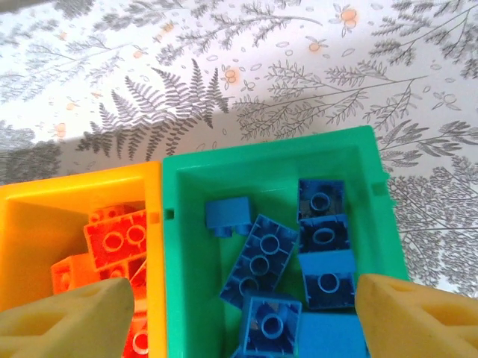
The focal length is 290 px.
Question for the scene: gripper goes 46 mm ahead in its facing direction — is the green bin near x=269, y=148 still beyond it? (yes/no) yes
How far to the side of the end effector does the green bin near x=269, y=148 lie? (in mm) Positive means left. -15
